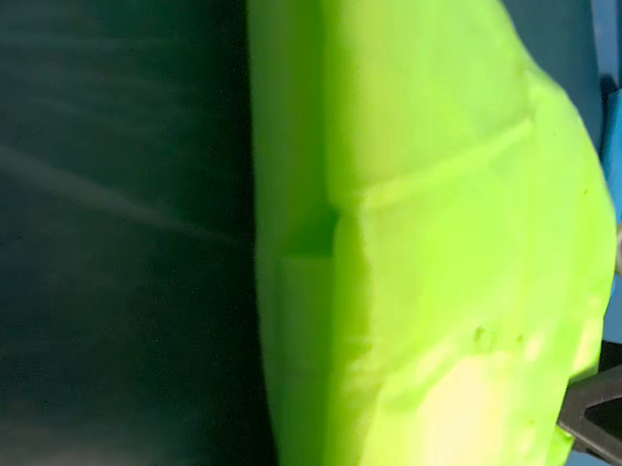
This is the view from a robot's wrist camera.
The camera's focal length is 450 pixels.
Along the viewing direction, how far away is point (44, 386)?
Roughly 5.3 centimeters
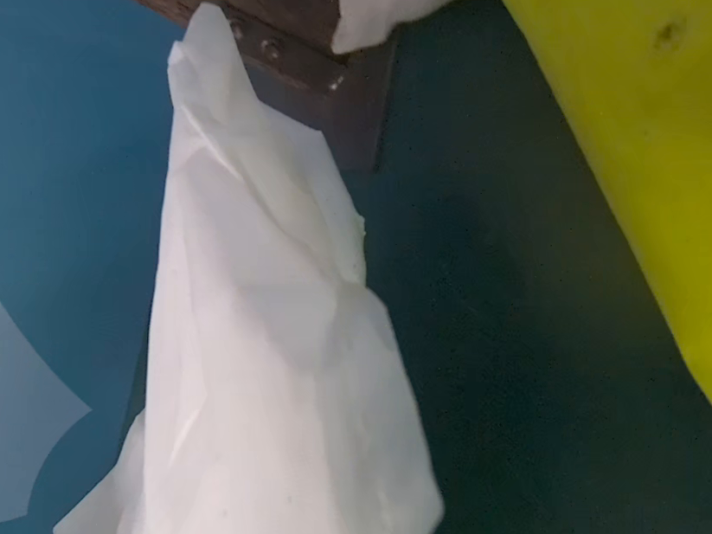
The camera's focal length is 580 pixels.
Along the viewing direction, how far away is point (618, 399)?
Roughly 21.2 centimeters
